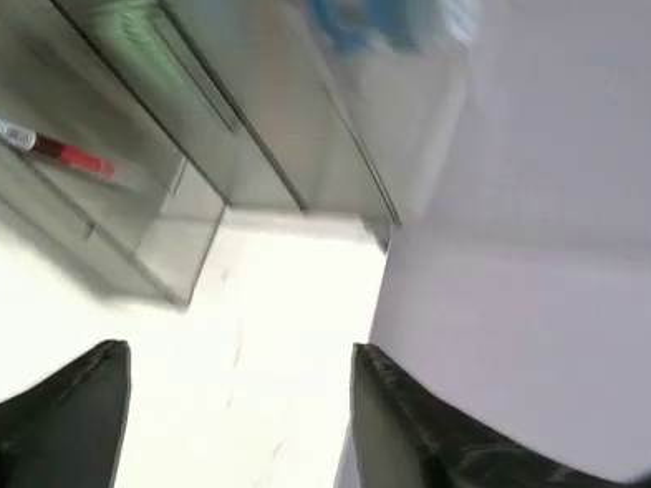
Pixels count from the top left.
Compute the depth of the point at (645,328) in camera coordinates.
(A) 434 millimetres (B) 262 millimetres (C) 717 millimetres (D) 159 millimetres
(C) 717 millimetres

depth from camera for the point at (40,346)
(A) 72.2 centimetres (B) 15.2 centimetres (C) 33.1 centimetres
(C) 33.1 centimetres

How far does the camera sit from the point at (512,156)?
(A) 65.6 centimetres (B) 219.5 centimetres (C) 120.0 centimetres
(A) 65.6 centimetres

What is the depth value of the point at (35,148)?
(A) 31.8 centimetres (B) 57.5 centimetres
(A) 31.8 centimetres

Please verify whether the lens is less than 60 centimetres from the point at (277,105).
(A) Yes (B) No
(A) Yes

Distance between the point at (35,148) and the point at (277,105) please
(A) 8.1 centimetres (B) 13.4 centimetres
(B) 13.4 centimetres

